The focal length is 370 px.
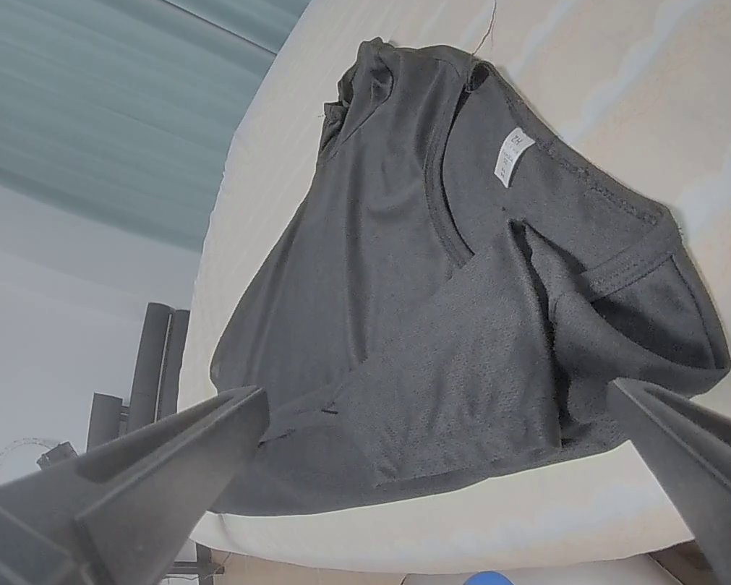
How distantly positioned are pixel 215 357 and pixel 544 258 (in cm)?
61.0

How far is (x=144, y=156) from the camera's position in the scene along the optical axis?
1967mm

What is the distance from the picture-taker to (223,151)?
2010 mm

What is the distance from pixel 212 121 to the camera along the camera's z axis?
182.5 cm

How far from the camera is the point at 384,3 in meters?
0.42

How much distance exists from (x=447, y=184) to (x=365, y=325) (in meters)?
0.12

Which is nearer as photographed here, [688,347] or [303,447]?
[688,347]

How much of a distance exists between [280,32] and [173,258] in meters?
1.82

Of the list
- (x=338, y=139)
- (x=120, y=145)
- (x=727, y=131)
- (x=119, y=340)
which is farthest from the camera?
(x=119, y=340)

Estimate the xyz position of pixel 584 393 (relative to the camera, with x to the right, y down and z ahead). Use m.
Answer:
(0.080, 0.041, 0.127)

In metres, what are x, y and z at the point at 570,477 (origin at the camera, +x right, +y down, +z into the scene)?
(0.081, 0.081, 0.140)

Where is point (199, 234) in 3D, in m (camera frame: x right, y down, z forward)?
(-1.207, -0.376, 2.639)

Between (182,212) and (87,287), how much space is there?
31.38 inches

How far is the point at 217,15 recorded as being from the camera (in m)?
1.33

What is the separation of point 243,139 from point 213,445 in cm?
128.9

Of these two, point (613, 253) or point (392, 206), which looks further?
point (392, 206)

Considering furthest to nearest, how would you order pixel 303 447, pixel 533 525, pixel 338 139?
pixel 338 139
pixel 303 447
pixel 533 525

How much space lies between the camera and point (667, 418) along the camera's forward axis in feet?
0.21

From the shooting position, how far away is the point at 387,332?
0.26 m

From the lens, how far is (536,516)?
15.1 cm

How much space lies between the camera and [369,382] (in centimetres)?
23.9

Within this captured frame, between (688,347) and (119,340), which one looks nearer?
(688,347)

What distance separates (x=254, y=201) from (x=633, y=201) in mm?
709
